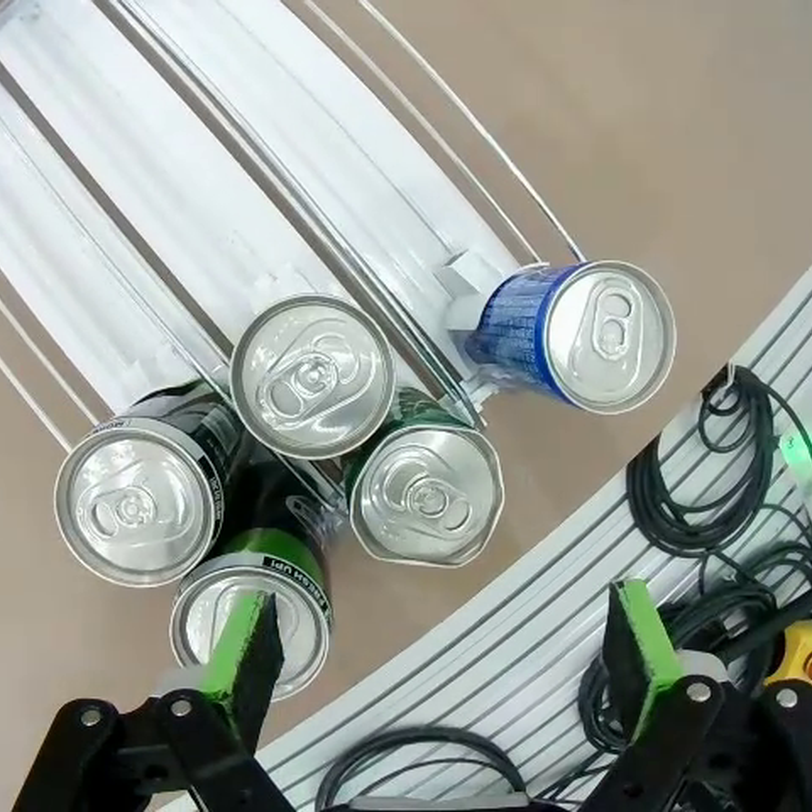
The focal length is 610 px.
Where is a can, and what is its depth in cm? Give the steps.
Position in the image: (310, 376)
Edges: (255, 436), (371, 319)
Span in pixels = √((371 − 255)² + (436 − 319)²) = 165 px
Physical span ≈ 4.9 cm
Distance = focal length × physical span ÷ span in pixels = 610 × 4.9 ÷ 165 = 18.1 cm
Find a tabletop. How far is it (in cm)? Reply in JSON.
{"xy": [653, 120], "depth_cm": 31.5}
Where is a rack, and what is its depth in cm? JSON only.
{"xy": [129, 178], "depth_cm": 29.5}
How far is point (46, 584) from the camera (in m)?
0.336
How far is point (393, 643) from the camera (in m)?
0.355
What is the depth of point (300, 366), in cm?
18.3
